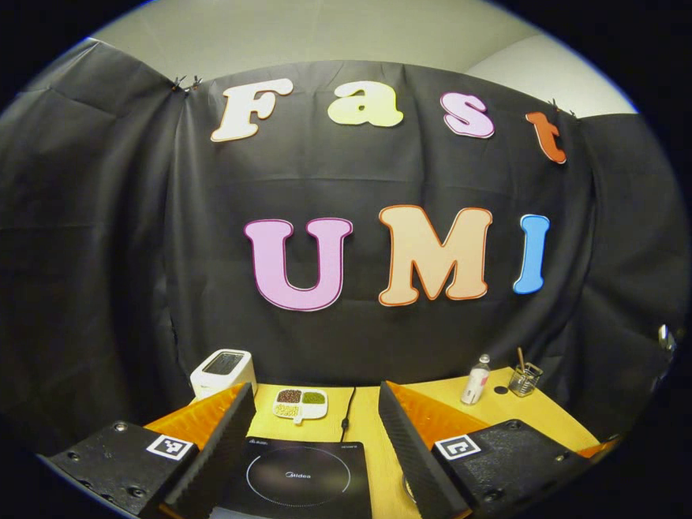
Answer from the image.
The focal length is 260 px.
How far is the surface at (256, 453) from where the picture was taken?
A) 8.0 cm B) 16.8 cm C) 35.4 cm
C
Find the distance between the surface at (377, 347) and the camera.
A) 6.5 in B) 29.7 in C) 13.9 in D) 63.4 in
B
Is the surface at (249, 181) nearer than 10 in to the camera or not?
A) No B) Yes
A
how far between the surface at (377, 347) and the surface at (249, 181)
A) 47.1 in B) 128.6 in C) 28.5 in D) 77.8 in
C
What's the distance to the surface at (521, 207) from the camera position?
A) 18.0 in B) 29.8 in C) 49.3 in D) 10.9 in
B
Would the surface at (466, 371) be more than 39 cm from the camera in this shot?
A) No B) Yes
B
